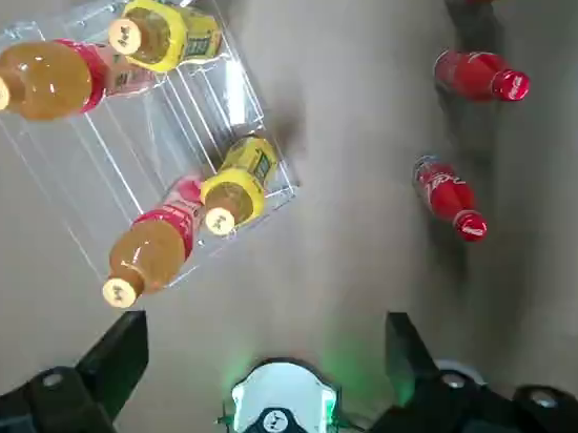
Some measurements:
Q: If a grasp were aimed at the exact centre of this view, on which side of the red cola bottle at x=444, y=191 would the gripper close, right or left?
A) left
B) right
A: A
Q: Which direction, right or left, do you sweep the red cola bottle at x=444, y=191 to get it closer to the gripper, as the camera sees it?
A) left
B) right
A: A
